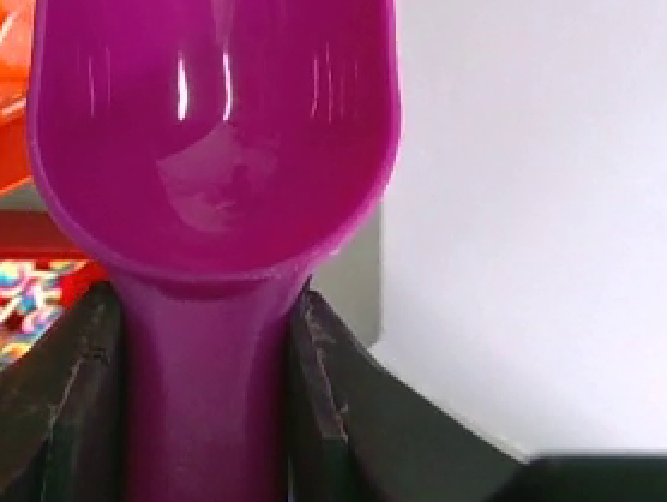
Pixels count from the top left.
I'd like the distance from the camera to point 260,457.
It's about 12.3 centimetres away.
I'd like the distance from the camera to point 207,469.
It's about 12.2 centimetres away.
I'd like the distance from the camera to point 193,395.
It's about 12.3 centimetres away.
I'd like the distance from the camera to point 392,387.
It's about 9.9 centimetres away.
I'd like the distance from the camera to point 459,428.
It's about 9.0 centimetres away.
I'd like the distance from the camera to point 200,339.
It's about 12.3 centimetres away.
